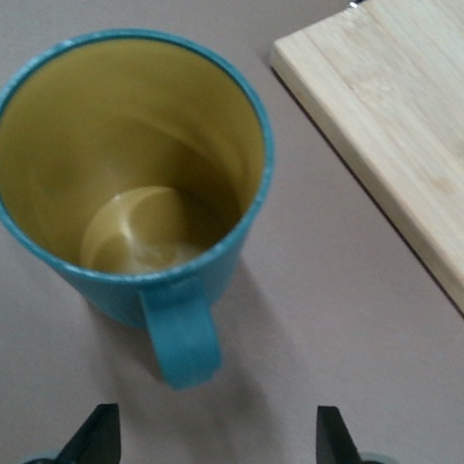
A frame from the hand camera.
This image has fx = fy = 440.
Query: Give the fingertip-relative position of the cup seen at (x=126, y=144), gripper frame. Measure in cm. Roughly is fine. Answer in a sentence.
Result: My fingers reach the cup seen at (x=126, y=144) once I move 4 cm left, 11 cm up and 3 cm forward.
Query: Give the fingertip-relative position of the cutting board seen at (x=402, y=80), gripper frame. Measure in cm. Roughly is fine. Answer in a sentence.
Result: My fingers reach the cutting board seen at (x=402, y=80) once I move 10 cm right, 16 cm up and 10 cm forward.
